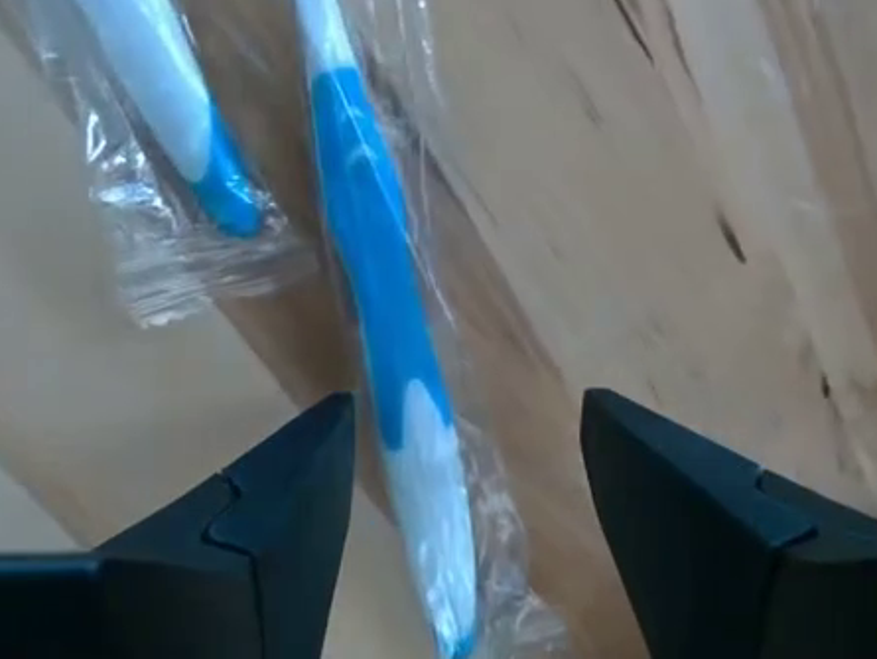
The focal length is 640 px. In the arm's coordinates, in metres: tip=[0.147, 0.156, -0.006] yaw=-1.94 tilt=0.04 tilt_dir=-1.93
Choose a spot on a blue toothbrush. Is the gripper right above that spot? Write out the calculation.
Blue toothbrush: pixel (377, 324)
Spot straight below the gripper: (475, 392)
Gap right in the picture ≈ -0.017 m
Gap up in the picture ≈ 0.017 m
Picture right, in the arm's axes = (cos(yaw), sin(yaw)) = (cos(-1.94), sin(-1.94)) = (-0.361, -0.933)
Picture up, in the arm's axes = (-sin(yaw), cos(yaw)) = (0.933, -0.361)
Move = gap right · picture right + gap up · picture up = -0.017 · (-0.361, -0.933) + 0.017 · (0.933, -0.361) = (0.022, 0.010) m
New position = tip + move = (0.147, 0.156) + (0.022, 0.010) = (0.169, 0.166) m
Length of the move = √(0.022² + 0.010²) = 0.024 m
Lined up (within 0.02 m)? 0.024 ≥ 0.02, so no
